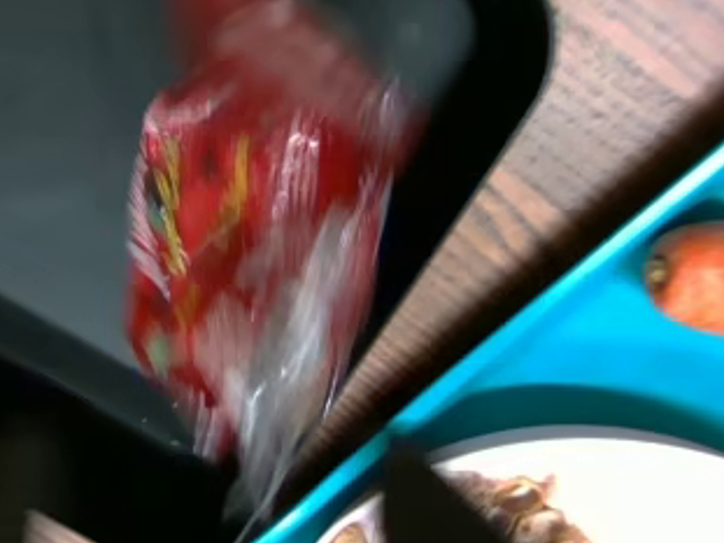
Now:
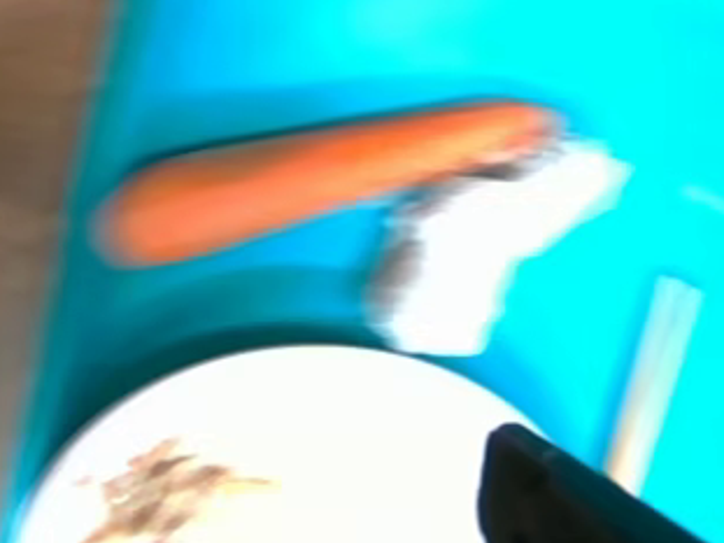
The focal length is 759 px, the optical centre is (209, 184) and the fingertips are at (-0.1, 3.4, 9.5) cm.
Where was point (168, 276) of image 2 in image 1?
[677, 336]
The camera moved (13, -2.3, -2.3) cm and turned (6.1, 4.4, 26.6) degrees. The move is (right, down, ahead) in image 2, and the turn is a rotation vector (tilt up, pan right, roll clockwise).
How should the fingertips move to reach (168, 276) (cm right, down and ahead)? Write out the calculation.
In image 1: (677, 336)
Lens distortion: small
With the camera's turn undone = (677, 336) rotated by (-6.1, -4.4, -26.6) degrees = (642, 202)
Shift in x = 642 − 168 = 474 px
Pixels from centre = 642 − 209 = 433 px
Depth = (focal length × move right − pixels from centre × move ahead) ÷ shift = (759 × 13 − 433 × (-2.3)) ÷ 474 = (9867 − (-995.9)) ÷ 474 = 10862.9 ÷ 474 = 22.9 cm
Right of the camera = (x − centre x) × depth ÷ focal length = (168 − 209) × 22.9 ÷ 759 = -1.2 cm
Down from the camera = (y − centre y) × depth ÷ focal length = (276 − 184) × 22.9 ÷ 759 = 2.8 cm
Offset = (right, down, depth) − fingertips = (-1.2, 2.8, 22.9) − (-0.1, 3.4, 9.5) = (-1.1, -0.6, 13.4) cm
Between the fingers? no
